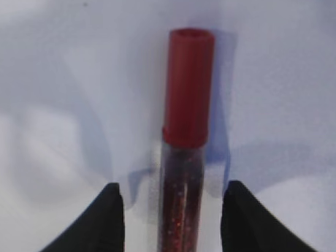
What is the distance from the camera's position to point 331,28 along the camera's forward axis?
0.099 m

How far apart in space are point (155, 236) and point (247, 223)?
0.195 feet

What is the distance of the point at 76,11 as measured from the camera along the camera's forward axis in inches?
3.99

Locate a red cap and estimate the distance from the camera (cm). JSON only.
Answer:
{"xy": [188, 87], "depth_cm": 9.9}

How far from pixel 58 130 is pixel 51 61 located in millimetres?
24

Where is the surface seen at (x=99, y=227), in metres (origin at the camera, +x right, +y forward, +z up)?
(-0.017, 0.089, -0.025)

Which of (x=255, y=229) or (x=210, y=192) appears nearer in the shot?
(x=255, y=229)

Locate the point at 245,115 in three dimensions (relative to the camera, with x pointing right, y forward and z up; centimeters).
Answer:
(2.5, 11.3, 0.3)

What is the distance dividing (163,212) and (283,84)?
0.056 metres

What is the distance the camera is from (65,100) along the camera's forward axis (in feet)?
0.377

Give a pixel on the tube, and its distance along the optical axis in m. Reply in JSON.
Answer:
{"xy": [182, 205], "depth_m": 0.117}

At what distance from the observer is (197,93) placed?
100 millimetres

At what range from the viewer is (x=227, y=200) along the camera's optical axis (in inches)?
4.24

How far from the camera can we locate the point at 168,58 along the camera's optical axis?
100 millimetres

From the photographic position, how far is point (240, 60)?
4.13 inches

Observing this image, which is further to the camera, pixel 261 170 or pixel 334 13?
pixel 261 170

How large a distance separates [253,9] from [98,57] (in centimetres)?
4.7

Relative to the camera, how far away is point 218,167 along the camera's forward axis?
0.405ft

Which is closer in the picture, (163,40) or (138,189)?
(163,40)
